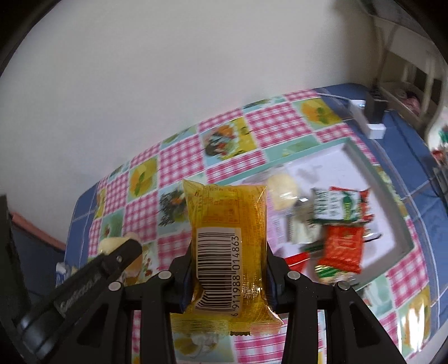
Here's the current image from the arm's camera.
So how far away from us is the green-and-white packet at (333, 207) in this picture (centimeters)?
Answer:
17.5 cm
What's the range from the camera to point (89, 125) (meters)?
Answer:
0.359 m
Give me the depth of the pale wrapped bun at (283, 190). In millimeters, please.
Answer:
229 mm
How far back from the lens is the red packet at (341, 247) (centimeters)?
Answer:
16.7 cm
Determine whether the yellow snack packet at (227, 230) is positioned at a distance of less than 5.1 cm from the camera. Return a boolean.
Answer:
false
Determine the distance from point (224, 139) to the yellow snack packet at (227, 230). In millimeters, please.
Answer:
319 mm
